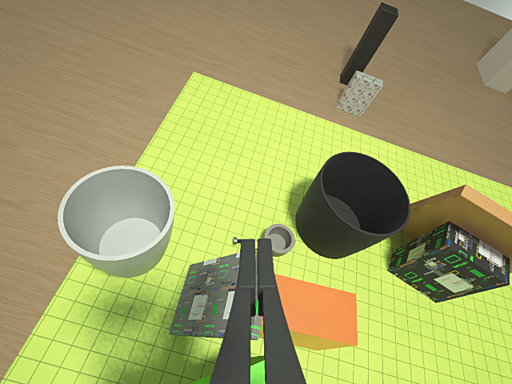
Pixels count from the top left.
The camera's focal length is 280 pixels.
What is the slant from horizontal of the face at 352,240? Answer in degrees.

87

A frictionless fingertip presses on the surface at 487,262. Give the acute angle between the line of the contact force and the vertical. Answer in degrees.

0

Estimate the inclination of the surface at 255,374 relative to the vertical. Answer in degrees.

90

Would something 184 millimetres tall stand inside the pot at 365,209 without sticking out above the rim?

no

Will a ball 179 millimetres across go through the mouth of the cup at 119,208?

no

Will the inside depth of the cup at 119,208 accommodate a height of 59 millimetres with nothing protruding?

yes

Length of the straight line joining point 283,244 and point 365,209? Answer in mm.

132

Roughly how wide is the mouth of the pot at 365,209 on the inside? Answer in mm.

109

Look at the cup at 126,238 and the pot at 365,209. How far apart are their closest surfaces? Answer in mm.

158

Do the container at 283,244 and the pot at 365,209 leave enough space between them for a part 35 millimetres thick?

no

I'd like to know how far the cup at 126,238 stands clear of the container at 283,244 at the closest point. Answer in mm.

114

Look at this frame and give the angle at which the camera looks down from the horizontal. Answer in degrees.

56

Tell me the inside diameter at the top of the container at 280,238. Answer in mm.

31

